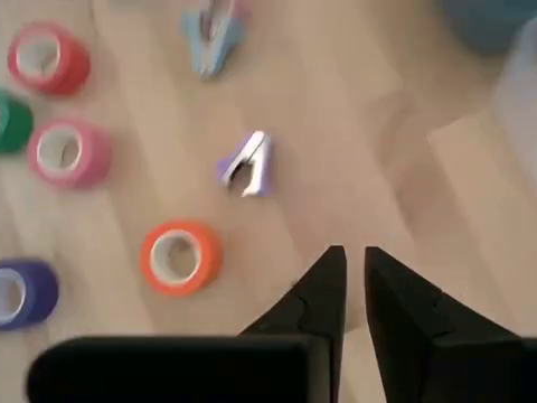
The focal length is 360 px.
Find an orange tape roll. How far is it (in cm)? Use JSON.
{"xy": [176, 284], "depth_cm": 28.9}
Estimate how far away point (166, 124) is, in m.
0.330
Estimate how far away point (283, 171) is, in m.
0.313
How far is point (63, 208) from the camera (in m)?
0.331
